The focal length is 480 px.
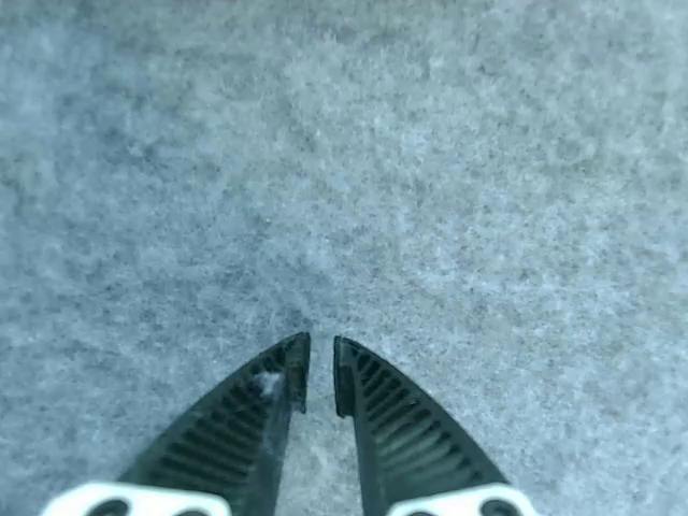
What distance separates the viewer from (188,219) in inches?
5.26

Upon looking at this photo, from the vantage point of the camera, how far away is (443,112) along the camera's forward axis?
144 millimetres

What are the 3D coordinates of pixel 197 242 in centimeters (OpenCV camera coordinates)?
(-4.4, -0.4, 13.3)

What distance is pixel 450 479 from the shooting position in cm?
8.2

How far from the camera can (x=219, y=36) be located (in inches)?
5.56

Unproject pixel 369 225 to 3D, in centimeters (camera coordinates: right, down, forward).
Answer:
(0.3, -1.0, 13.8)

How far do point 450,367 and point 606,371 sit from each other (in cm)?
4.6

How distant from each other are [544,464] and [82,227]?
14.3 cm

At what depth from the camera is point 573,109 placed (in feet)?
0.489

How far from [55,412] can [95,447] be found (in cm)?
1.4

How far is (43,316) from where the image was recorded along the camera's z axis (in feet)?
0.417

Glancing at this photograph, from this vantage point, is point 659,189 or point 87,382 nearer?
point 87,382

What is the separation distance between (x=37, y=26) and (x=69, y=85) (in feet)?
0.067

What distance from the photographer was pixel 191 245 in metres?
0.133

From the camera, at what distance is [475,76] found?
147mm

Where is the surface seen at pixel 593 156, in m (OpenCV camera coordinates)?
(0.072, -0.031, 0.148)

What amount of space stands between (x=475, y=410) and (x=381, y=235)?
0.182 ft

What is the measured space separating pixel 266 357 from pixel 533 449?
0.266 feet

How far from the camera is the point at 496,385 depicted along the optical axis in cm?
13.7
